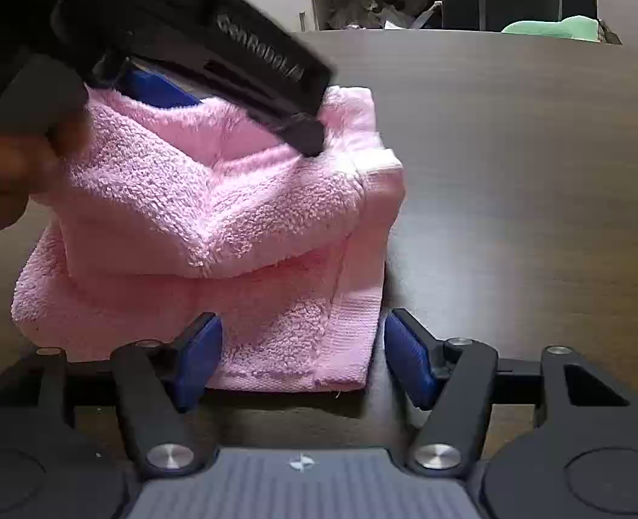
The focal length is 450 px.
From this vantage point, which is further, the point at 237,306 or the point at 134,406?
the point at 237,306

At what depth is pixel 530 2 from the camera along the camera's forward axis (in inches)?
39.04

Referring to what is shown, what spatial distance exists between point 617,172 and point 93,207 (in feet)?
0.912

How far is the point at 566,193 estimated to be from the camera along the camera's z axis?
8.67 inches

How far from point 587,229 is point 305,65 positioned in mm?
162

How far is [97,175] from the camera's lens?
0.146 metres

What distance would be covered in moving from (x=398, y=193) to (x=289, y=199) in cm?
4.0

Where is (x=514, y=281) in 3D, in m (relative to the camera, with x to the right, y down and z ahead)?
(0.084, 0.011, 0.182)

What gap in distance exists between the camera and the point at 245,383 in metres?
0.155

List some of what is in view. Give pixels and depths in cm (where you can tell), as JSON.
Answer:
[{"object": "bench", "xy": [532, 185], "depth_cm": 23.0}, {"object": "pink towel", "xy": [223, 216]}]

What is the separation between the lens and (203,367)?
11.4 centimetres

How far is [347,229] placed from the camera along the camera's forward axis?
0.165m

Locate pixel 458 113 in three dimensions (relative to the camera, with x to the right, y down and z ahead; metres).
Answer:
(0.102, -0.104, 0.305)

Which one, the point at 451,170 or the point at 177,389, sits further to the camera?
the point at 451,170

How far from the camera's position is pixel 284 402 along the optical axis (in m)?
0.154

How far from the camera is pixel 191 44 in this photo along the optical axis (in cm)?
11.0

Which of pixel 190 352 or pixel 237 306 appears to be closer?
pixel 190 352

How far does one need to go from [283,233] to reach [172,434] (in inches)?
4.01
